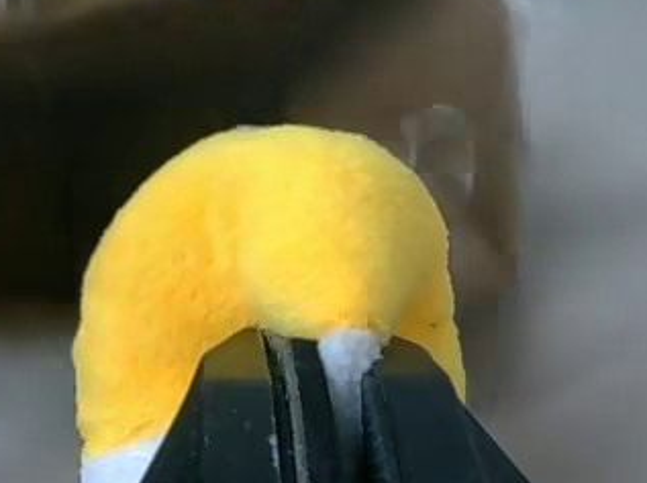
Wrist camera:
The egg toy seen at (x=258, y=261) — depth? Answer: 0.095 m
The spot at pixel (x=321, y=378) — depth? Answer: 0.079 m
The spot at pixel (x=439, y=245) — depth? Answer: 0.104 m
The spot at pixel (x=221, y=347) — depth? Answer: 0.087 m
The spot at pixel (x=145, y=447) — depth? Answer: 0.094 m
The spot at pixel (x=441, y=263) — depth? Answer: 0.103 m
